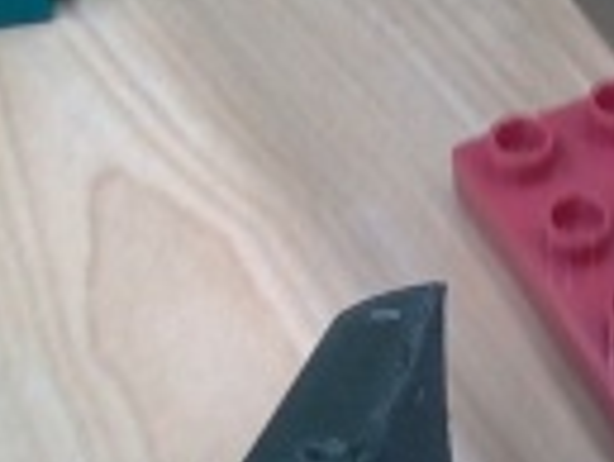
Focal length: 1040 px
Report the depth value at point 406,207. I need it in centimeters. 15.6 cm
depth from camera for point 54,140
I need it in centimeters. 17.7 cm
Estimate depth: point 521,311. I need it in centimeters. 14.0 cm
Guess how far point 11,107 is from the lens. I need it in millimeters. 183 mm
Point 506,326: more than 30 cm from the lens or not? No
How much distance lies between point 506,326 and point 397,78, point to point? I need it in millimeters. 53 mm
